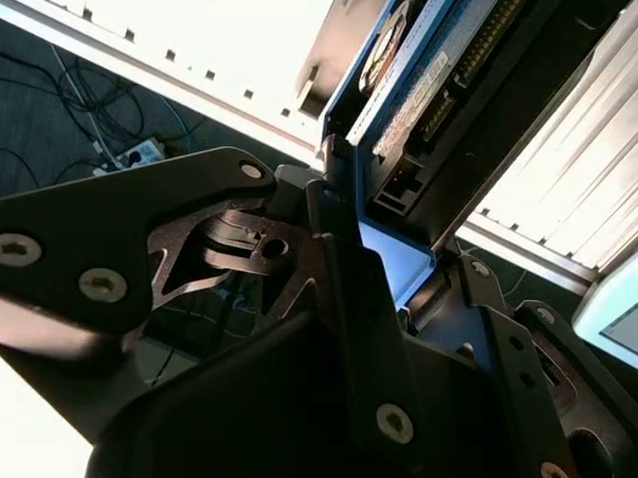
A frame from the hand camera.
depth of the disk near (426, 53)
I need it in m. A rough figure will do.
0.13 metres.

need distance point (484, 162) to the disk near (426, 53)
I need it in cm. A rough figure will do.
4 centimetres.

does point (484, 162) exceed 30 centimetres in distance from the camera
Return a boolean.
False

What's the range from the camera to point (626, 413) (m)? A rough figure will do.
0.10 metres.

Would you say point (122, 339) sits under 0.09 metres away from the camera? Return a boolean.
True

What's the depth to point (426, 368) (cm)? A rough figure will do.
9 centimetres.

